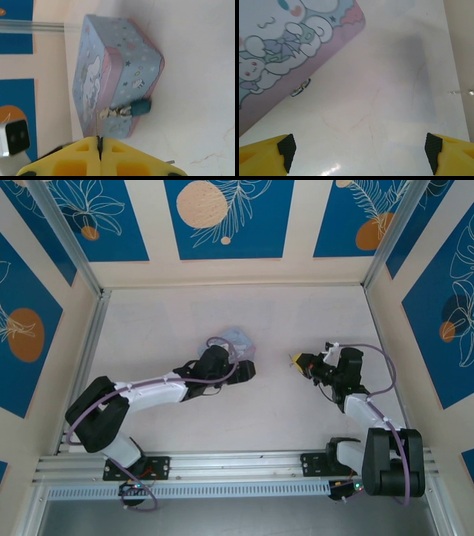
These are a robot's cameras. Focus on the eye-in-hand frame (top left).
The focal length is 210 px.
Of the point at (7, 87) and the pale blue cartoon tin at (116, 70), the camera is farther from the point at (7, 87).
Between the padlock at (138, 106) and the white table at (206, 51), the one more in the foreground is the white table.
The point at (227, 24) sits 18.3 cm from the camera.
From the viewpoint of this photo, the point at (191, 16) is 21.9 cm away.
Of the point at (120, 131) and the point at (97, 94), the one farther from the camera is the point at (120, 131).
